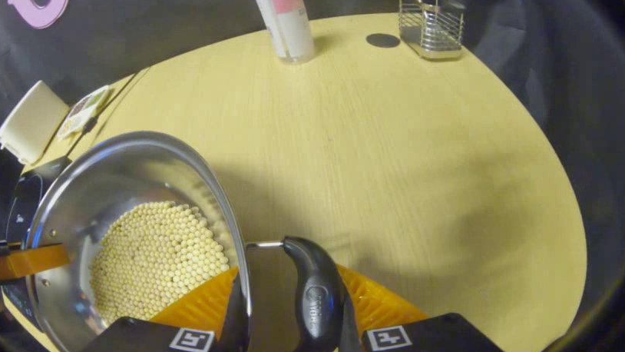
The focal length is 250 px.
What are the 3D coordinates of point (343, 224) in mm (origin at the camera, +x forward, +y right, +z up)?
(199, 26, -45)

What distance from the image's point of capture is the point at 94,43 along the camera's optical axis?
321mm

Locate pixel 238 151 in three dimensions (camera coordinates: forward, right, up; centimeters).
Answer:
(25.6, -8.0, 2.9)

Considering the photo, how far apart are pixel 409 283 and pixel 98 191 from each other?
1.006 ft

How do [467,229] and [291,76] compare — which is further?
[291,76]

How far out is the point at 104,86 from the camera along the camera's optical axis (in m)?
0.451

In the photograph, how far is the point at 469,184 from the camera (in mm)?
197

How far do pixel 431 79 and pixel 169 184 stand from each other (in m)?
0.332

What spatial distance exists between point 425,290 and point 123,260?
0.922 feet

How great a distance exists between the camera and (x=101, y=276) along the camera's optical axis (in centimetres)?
17.3

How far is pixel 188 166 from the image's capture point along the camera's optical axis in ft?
0.501

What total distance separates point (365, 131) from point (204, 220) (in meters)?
0.183

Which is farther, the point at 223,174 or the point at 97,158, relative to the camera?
the point at 223,174

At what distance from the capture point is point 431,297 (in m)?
0.155

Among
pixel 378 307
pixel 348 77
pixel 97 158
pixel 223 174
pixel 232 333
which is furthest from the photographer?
pixel 348 77

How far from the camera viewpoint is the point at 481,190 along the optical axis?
0.192 metres

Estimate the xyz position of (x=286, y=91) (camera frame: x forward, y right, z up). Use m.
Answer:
(0.297, -0.031, 0.121)

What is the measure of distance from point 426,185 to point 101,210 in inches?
13.17

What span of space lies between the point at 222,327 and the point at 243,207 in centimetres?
15.4

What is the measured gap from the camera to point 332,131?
25.2 cm

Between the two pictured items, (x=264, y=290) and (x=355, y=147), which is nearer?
(x=264, y=290)

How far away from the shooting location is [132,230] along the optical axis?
0.201m

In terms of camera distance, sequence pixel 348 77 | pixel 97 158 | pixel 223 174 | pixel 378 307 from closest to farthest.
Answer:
pixel 378 307
pixel 97 158
pixel 223 174
pixel 348 77
